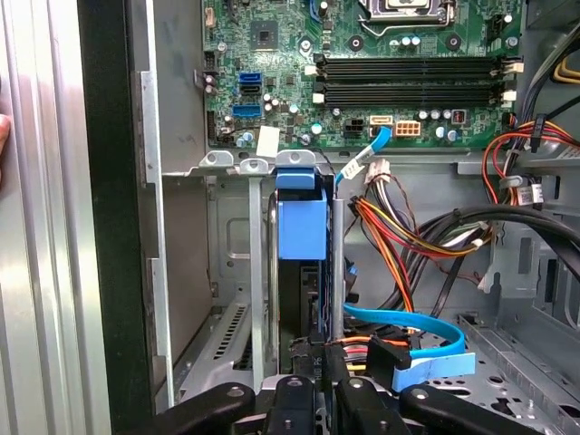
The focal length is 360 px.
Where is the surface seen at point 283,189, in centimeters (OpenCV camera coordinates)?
(-0.3, -1.4, 16.1)

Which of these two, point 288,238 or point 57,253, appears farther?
point 57,253

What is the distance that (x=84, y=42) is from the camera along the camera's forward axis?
135mm

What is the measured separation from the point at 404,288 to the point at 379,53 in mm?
181

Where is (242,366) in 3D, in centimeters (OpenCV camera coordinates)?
(-2.9, 8.7, 21.5)

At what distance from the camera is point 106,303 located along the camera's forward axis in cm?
15.0

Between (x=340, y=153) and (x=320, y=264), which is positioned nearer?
(x=320, y=264)

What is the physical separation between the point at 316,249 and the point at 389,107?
0.17 metres

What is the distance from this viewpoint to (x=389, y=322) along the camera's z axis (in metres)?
0.21

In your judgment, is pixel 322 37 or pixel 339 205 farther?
pixel 322 37

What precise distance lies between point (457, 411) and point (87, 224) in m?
0.33

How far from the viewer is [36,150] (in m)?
0.32

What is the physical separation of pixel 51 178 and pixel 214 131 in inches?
6.49

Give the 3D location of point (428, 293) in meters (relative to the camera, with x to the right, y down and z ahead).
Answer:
(0.121, 0.062, 0.311)

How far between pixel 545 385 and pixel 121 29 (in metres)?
0.29

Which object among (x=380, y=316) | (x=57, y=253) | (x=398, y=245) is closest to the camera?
(x=380, y=316)

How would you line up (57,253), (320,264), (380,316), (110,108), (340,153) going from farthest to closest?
(57,253) > (340,153) > (380,316) > (320,264) > (110,108)

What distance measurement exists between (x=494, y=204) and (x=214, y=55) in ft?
0.76

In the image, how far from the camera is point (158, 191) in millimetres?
150

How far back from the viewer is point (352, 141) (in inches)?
11.40

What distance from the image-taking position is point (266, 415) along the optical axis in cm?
9.7

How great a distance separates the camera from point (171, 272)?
22.4 cm

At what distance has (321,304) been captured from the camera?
17.1 cm
